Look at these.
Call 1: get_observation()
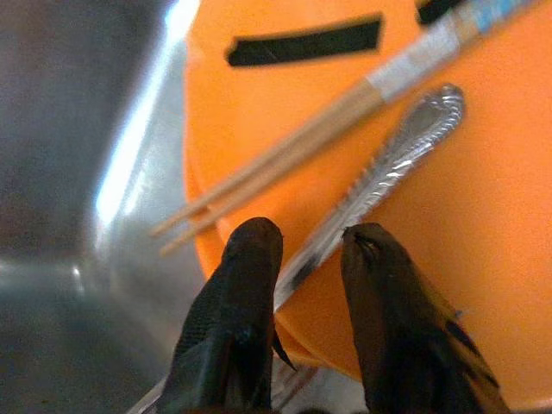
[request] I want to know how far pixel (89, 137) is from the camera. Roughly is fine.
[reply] approximately 27cm
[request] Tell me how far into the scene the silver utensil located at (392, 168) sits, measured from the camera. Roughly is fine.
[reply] approximately 12cm
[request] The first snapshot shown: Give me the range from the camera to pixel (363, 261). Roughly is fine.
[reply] approximately 8cm
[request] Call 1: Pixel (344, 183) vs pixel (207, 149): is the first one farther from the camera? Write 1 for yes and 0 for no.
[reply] 0
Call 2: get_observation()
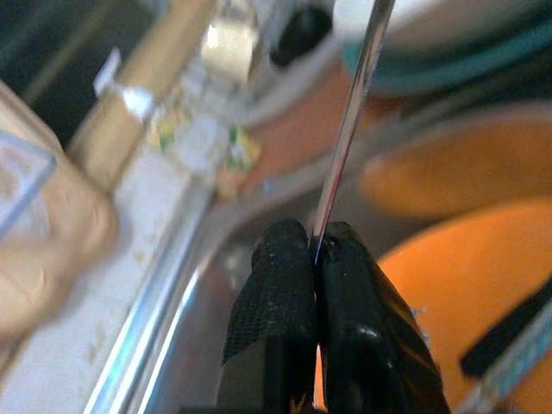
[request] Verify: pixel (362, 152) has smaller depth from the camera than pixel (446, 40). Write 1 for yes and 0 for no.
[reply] 0
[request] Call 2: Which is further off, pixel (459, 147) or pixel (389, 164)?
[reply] pixel (389, 164)
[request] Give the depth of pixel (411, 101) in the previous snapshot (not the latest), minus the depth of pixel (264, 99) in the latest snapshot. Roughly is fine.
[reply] -33cm
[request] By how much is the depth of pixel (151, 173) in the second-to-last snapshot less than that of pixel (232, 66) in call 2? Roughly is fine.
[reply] 21cm
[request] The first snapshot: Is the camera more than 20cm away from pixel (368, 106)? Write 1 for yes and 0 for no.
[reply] 0
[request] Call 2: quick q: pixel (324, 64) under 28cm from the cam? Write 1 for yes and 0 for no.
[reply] 0
